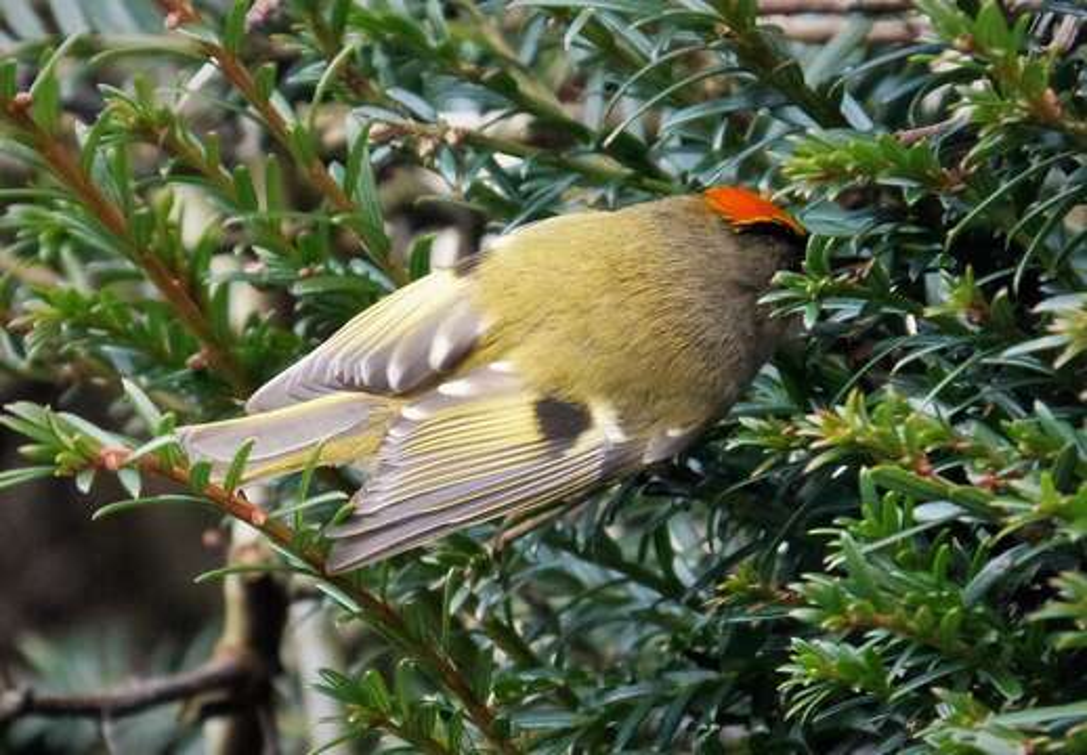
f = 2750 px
**Question:** What's the biggest dimension of the small bird located at (527, 368)? Give it in cm.
**Answer:** 8.9

**Question:** i wonder if the small bird located at (527, 368) is wider than 8 cm
Reply YES or NO.
**Answer:** NO

**Question:** How far into the scene is the twig located at (525, 152), counting from the camera? Give it in cm.
**Answer:** 37.5

**Question:** How much distance separates the camera from the small bird located at (527, 368)? Give it in cm.
**Answer:** 39.6

**Question:** The twig located at (525, 152) is how far from the small bird located at (527, 368)? Give it in cm.
**Answer:** 3.6

